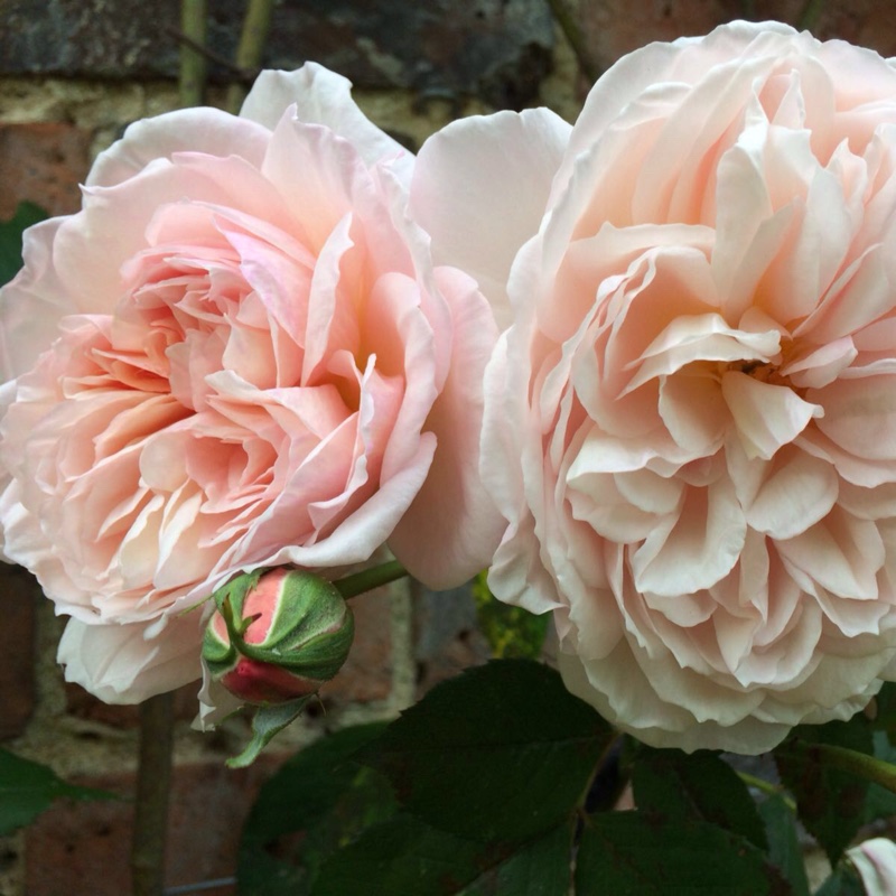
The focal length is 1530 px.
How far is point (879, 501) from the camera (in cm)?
26.1
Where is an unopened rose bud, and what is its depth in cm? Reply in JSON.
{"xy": [277, 635], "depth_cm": 24.1}
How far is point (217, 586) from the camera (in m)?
0.245
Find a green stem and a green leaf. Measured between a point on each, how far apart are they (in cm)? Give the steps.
Green stem: at (370, 579), depth ≈ 28.2 cm
Green leaf: at (494, 752), depth ≈ 30.4 cm
Offset across the image ≈ 4.3 cm
Depth offset = 30.4 - 28.2 = 2.2 cm
Straight-line distance = √(offset across the image² + depth offset²) = √(4.3² + 2.2²) = 4.8 cm
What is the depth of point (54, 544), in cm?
26.4
